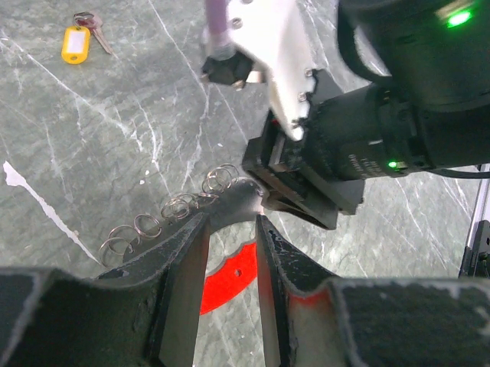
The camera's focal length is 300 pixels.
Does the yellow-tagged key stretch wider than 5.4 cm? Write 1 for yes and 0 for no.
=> 0
